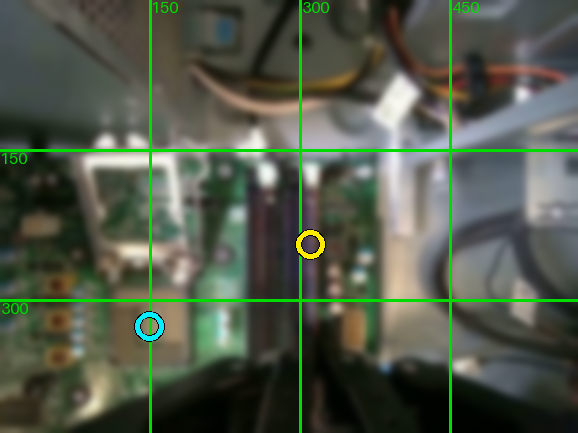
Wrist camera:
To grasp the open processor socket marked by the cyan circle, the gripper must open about 0.041 m.
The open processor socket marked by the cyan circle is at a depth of 0.186 m.
